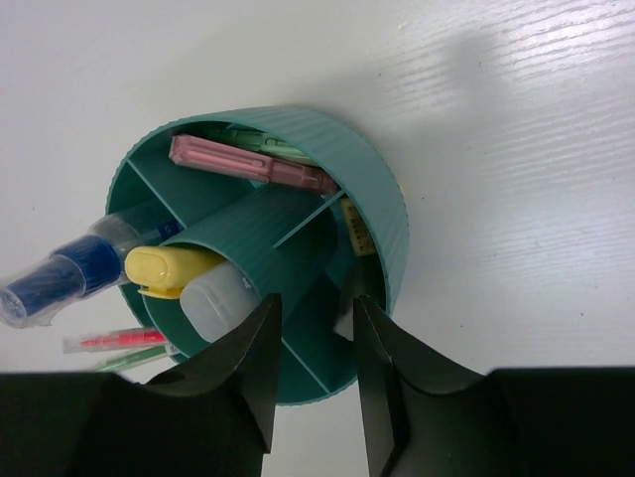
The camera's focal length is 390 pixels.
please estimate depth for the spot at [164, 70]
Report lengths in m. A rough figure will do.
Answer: 0.26 m
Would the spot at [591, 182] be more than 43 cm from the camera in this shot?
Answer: no
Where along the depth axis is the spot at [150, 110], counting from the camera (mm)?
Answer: 272 mm
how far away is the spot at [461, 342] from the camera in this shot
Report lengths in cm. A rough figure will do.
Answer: 26 cm
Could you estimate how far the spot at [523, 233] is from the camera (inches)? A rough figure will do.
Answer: 9 in
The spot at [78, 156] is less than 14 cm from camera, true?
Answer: no
